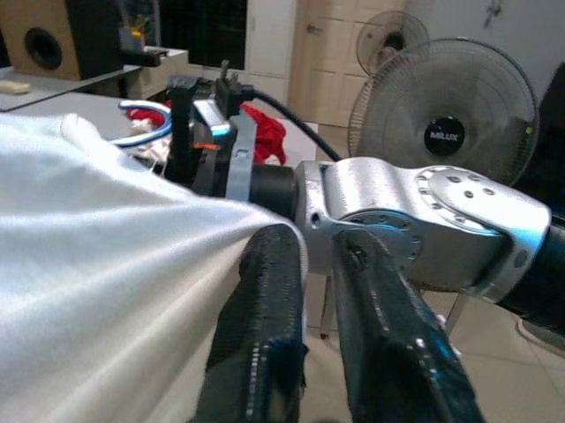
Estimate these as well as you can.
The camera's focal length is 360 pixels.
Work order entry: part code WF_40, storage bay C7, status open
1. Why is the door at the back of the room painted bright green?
It isn't green; it's a pale cream colour.
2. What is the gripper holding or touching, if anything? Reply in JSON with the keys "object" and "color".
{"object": "cloth", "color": "white"}
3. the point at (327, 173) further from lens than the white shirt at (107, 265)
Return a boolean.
True
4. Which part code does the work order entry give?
WF_40
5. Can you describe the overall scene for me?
A robot gripper with dark fingers is at a piece of white fabric in an indoor room with a tiled floor. Another robot arm, silver and black, stretches across the view, with some red material behind it. Further back there are electric fans, a pale door and a table with a speaker on it.
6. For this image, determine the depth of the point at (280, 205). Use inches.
~6.9 inches
